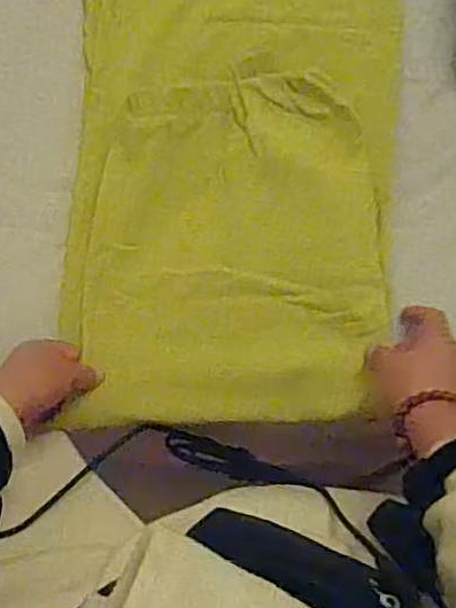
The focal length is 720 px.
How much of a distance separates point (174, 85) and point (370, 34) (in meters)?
0.193

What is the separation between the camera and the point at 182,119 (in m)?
0.681

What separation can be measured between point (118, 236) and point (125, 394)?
0.139 metres

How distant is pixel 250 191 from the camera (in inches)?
26.27

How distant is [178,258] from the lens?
2.105 ft

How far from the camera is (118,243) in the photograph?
2.104ft

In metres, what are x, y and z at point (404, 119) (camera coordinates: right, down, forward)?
(0.159, -0.165, 0.717)

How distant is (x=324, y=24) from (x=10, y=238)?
352mm

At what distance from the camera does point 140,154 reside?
666 millimetres

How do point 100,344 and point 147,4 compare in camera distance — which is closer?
point 100,344

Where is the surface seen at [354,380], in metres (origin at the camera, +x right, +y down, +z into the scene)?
(0.108, 0.067, 0.636)

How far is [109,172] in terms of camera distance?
2.174 feet

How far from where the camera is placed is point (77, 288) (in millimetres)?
635

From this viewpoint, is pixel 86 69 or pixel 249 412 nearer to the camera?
pixel 249 412

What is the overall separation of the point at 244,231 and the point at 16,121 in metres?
0.246

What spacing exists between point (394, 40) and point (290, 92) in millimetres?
120

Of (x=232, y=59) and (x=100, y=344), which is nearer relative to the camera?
(x=100, y=344)

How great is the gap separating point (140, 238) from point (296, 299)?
0.482ft

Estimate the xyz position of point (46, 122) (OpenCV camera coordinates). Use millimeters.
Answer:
(-174, -171, 700)

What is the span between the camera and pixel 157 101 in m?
0.683

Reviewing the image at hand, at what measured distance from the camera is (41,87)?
710 mm
